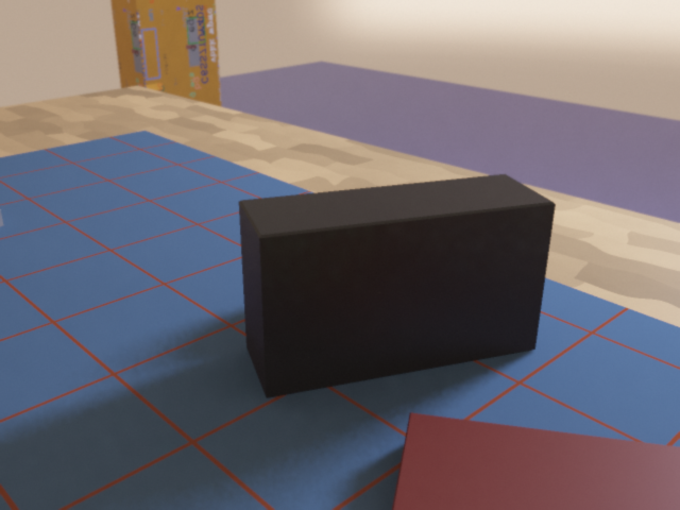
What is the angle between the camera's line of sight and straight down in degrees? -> 66 degrees
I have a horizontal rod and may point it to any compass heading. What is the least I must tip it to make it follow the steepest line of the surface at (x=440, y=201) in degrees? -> 0 degrees
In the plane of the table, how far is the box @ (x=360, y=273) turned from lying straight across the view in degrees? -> 18 degrees
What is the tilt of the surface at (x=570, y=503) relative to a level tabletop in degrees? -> 0 degrees
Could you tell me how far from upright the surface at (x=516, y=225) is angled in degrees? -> 0 degrees
